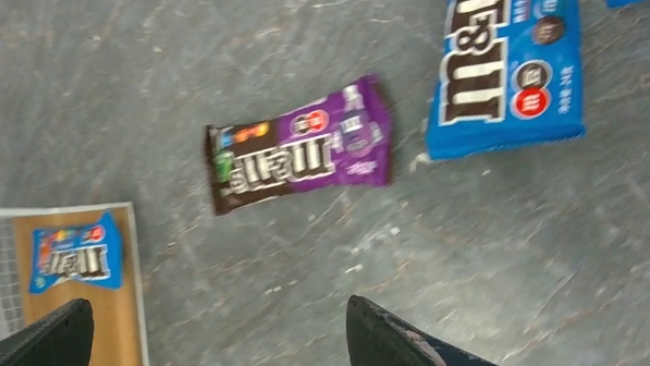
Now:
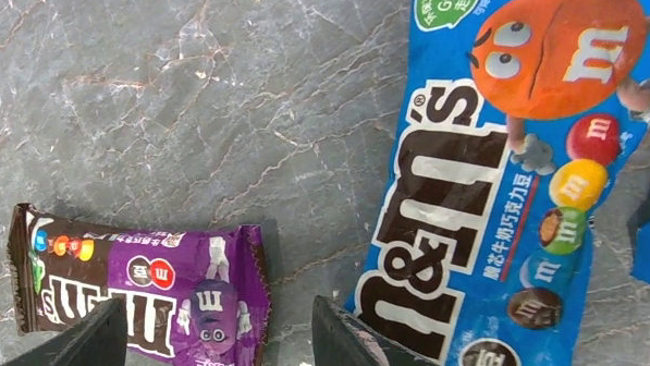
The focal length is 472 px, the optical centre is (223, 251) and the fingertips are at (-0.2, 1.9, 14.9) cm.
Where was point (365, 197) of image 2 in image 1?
[436, 33]
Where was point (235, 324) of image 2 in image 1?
[371, 134]
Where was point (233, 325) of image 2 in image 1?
[370, 135]
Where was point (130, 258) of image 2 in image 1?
[293, 120]
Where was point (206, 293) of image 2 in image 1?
[349, 120]
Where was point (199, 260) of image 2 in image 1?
[340, 103]
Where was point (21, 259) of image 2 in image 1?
[210, 164]
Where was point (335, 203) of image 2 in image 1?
[419, 45]
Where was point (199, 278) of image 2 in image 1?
[343, 112]
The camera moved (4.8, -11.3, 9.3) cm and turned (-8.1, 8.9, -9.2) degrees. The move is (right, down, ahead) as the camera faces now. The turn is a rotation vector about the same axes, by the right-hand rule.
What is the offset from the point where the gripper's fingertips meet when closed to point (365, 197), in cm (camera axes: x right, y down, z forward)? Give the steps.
Match in image 1: (436, 33)
Lens distortion: small
With the camera's turn undone = (436, 33) rotated by (8.1, -8.9, 9.2) degrees = (402, -4)
Parallax in y = -4 - 197 = -201 px
Pixels from centre = -4 - 251 = -255 px
Depth = (focal length * move down - pixels from centre * move ahead) / parallax = (472 * (-11.3) - (-255) * 9.3) / (-201) = (-5333.6 - (-2371.5)) / (-201) = -2962.1 / (-201) = 14.7 cm
Right of the camera = (x - centre x) * depth / focal length = (365 - 223) * 14.7 / 472 = 4.4 cm
Down from the camera = (y - centre y) * depth / focal length = (197 - 251) * 14.7 / 472 = -1.7 cm
From the fingertips = (right, down, depth) - fingertips = (4.4, -1.7, 14.7) - (-0.2, 1.9, 14.9) = (4.6, -3.6, -0.2) cm
Between the fingers? no
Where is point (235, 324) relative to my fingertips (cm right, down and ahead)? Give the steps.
Match in image 1: (371, 134)
Lens distortion: small
With the camera's turn undone = (371, 134) rotated by (8.1, -8.9, 9.2) degrees = (320, 86)
Parallax in y = 86 - 324 = -238 px
Pixels from centre = 86 - 251 = -165 px
Depth = (focal length * move down - pixels from centre * move ahead) / parallax = (472 * (-11.3) - (-165) * 9.3) / (-238) = (-5333.6 - (-1534.5)) / (-238) = -3799.1 / (-238) = 16.0 cm
Right of the camera = (x - centre x) * depth / focal length = (235 - 223) * 16.0 / 472 = 0.4 cm
Down from the camera = (y - centre y) * depth / focal length = (324 - 251) * 16.0 / 472 = 2.5 cm
From the fingertips = (right, down, depth) - fingertips = (0.4, 2.5, 16.0) - (-0.2, 1.9, 14.9) = (0.6, 0.6, 1.1) cm
Between the fingers? maybe
